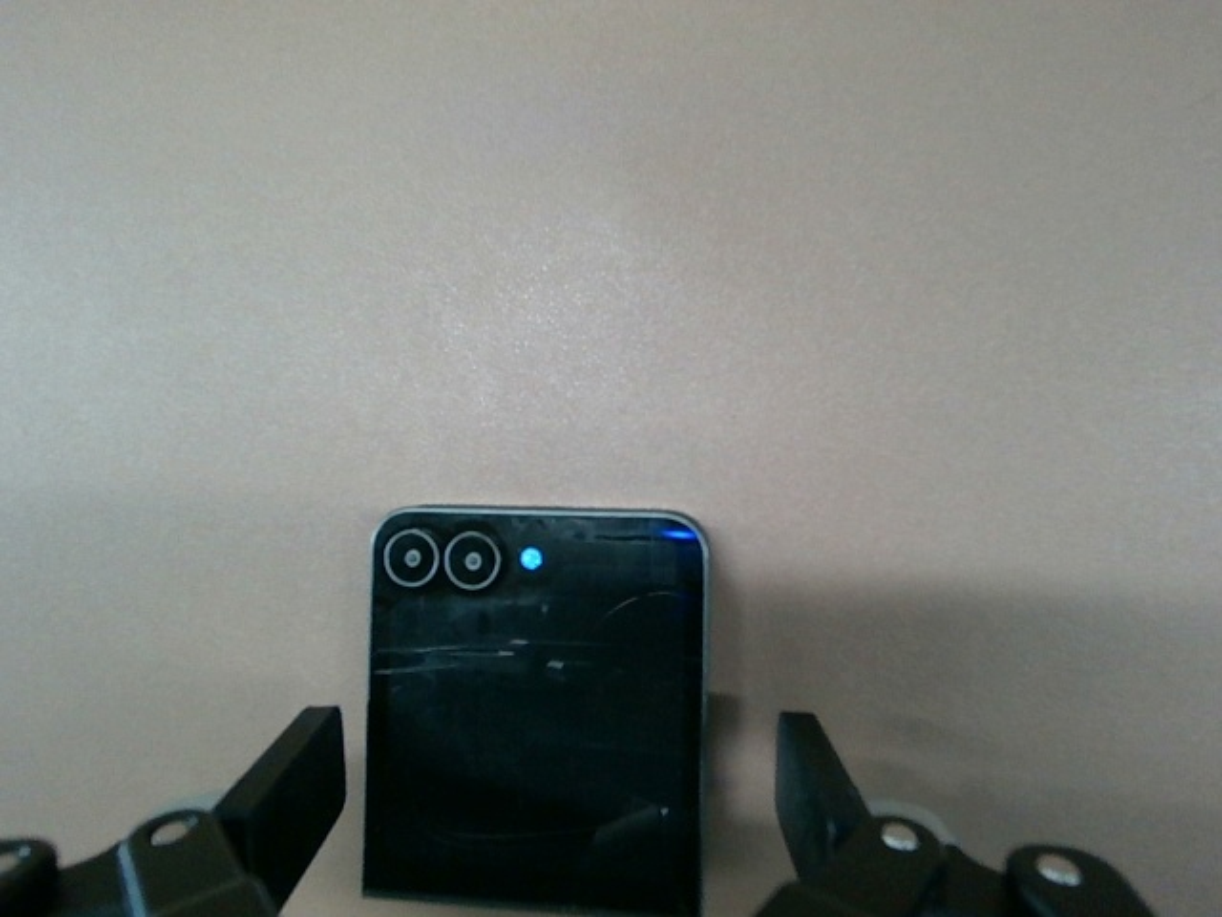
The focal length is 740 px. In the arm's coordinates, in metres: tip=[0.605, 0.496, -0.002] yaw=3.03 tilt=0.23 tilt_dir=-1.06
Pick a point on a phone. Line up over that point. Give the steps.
Phone: at (533, 707)
Going straight down, the gripper lands at: (566, 730)
Error right in the picture: about -0.005 m
Error up in the picture: about 0.008 m
Picture right, in the arm's axes = (cos(yaw), sin(yaw)) = (cos(3.03), sin(3.03)) = (-0.994, 0.111)
Picture up, in the arm's axes = (-sin(yaw), cos(yaw)) = (-0.111, -0.994)
Move = error right * picture right + error up * picture up = -0.005 * (-0.994, 0.111) + 0.008 * (-0.111, -0.994) = (0.004, -0.009) m
Target = tip + move = (0.605, 0.496) + (0.004, -0.009) = (0.609, 0.487) m
Distance to move = sqrt(0.004^2 + (-0.009)^2) = 0.010 m
Lined up before the move (within 0.02 m)? 0.010 < 0.02, so yes
